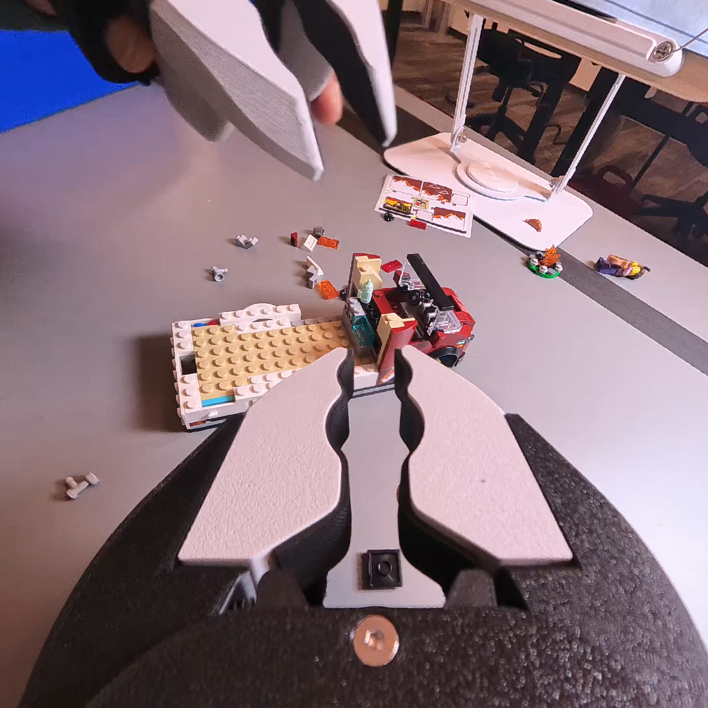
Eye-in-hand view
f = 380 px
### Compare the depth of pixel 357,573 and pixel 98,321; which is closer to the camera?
Pretty sure it's pixel 357,573.

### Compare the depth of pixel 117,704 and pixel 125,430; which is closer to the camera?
Pretty sure it's pixel 117,704.

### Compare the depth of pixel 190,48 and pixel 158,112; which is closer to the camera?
Pretty sure it's pixel 190,48.

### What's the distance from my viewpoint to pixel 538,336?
That's 295 millimeters.

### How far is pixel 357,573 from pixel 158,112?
My estimate is 491 millimeters.

